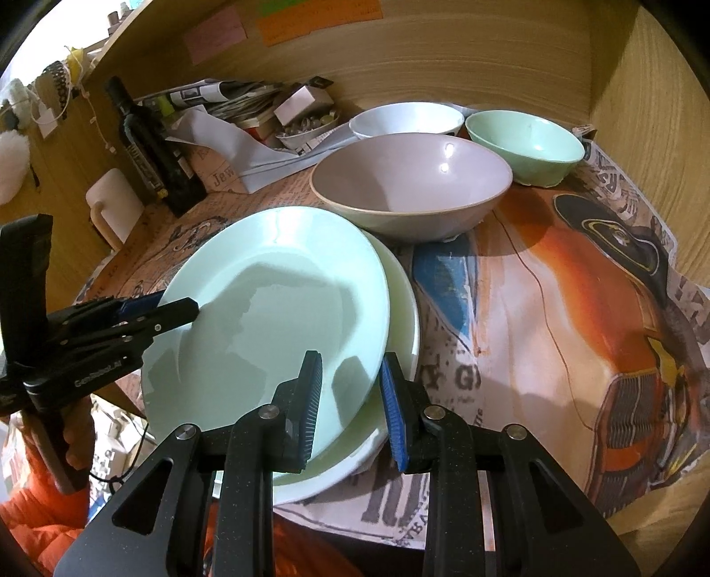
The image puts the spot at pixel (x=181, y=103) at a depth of 31 centimeters.
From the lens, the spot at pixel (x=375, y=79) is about 33 centimeters away.
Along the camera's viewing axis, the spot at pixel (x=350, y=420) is 11 centimeters out.
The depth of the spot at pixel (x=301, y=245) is 17 centimeters.
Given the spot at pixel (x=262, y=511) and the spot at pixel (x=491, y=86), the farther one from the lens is the spot at pixel (x=491, y=86).
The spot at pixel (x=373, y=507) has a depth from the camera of 10 centimeters.
